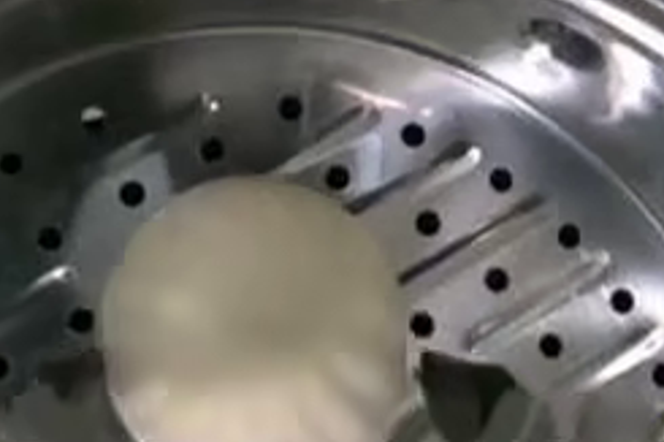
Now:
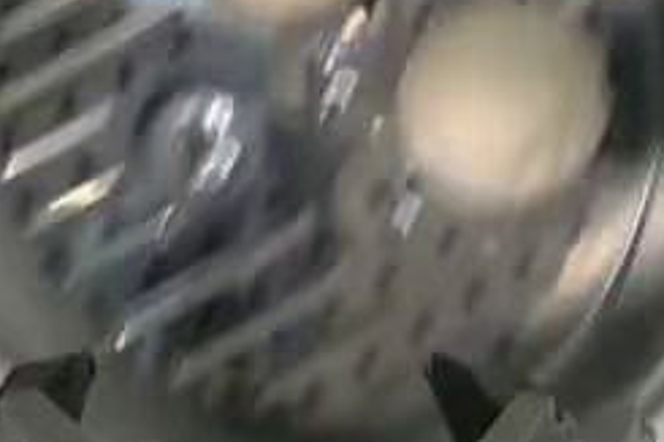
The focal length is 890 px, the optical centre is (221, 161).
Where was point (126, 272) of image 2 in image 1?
out of view
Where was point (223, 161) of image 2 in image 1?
out of view
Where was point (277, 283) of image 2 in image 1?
out of view
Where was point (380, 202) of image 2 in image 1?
out of view
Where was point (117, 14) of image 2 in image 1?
out of view
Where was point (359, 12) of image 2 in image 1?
out of view
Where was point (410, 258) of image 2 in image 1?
out of view
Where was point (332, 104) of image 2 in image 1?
out of view
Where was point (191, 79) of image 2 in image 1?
out of view
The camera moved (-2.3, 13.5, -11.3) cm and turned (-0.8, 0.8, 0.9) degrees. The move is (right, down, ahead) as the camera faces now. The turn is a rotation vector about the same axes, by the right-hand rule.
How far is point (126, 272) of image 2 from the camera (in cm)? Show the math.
Match in image 1: out of view, so can't triangulate
Estimated depth ≈ 33.0 cm
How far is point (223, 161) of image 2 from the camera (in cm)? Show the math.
Match in image 1: out of view, so can't triangulate
Estimated depth ≈ 33.7 cm
